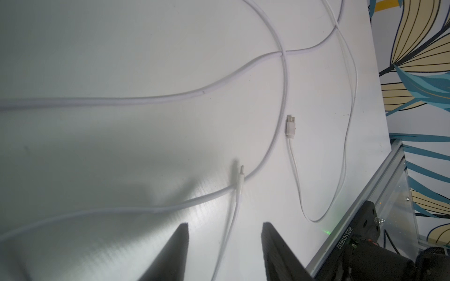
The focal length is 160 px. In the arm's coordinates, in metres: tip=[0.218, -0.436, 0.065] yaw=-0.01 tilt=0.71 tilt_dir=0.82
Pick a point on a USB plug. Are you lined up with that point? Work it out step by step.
USB plug: at (290, 125)
Spot straight below the gripper: (196, 203)
Gap right in the picture ≈ 0.116 m
Gap up in the picture ≈ 0.070 m
Picture right, in the arm's axes = (cos(yaw), sin(yaw)) = (cos(-0.01), sin(-0.01)) = (1.000, -0.010)
Picture up, in the arm's axes = (-sin(yaw), cos(yaw)) = (0.010, 1.000)
Move = gap right × picture right + gap up × picture up = 0.116 × (1.000, -0.010) + 0.070 × (0.010, 1.000) = (0.117, 0.069) m
Goal = tip + move = (0.218, -0.436) + (0.117, 0.069) = (0.335, -0.367) m
Length of the move = √(0.117² + 0.069²) = 0.136 m
Lined up (within 0.02 m)? 0.136 ≥ 0.02, so no
